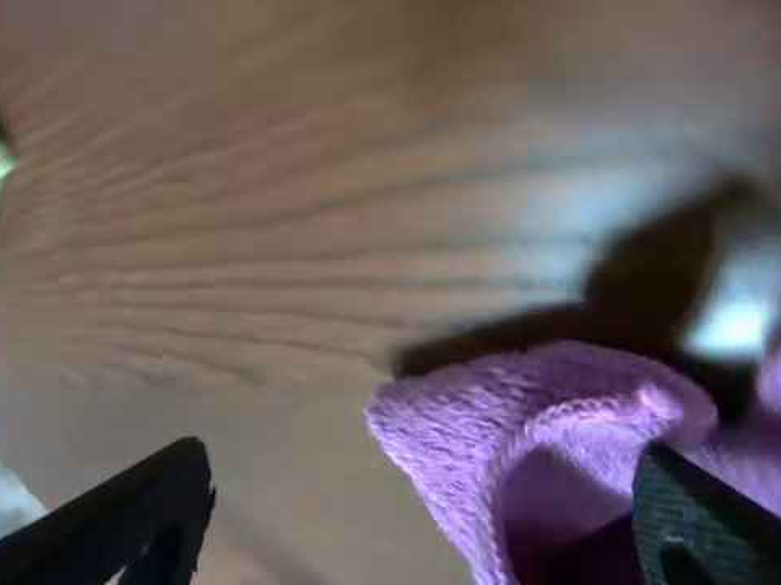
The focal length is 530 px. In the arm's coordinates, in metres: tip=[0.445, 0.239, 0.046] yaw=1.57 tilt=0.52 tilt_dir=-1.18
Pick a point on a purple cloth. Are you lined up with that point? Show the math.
Purple cloth: pixel (573, 407)
Going straight down, the gripper lands at: (521, 315)
Offset right in the picture ≈ 0.021 m
Offset up in the picture ≈ 0.002 m
Picture right, in the arm's axes = (cos(yaw), sin(yaw)) = (cos(1.57), sin(1.57)) = (0.001, 1.000)
Picture up, in the arm's axes = (-sin(yaw), cos(yaw)) = (-1.000, 0.001)
Move = offset right × picture right + offset up × picture up = 0.021 × (0.001, 1.000) + 0.002 × (-1.000, 0.001) = (-0.002, 0.021) m
New position = tip + move = (0.445, 0.239) + (-0.002, 0.021) = (0.443, 0.260) m
Length of the move = √((-0.002)² + 0.021²) = 0.021 m
Lined up (within 0.02 m)? 0.021 ≥ 0.02, so no
